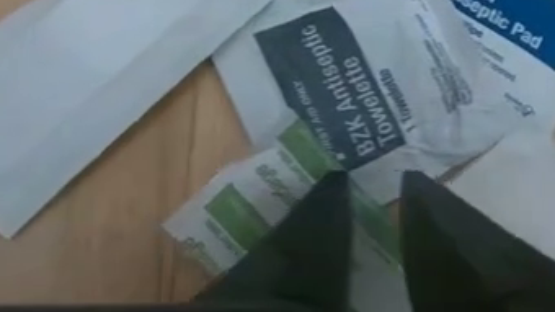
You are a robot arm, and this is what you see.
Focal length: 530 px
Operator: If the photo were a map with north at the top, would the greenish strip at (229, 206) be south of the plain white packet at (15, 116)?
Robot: yes
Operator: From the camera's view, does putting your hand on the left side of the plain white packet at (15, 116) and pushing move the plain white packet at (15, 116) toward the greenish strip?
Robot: yes
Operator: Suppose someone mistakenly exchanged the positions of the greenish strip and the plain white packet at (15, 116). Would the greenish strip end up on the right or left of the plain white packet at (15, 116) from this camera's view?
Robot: left
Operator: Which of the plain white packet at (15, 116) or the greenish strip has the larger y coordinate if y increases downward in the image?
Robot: the greenish strip
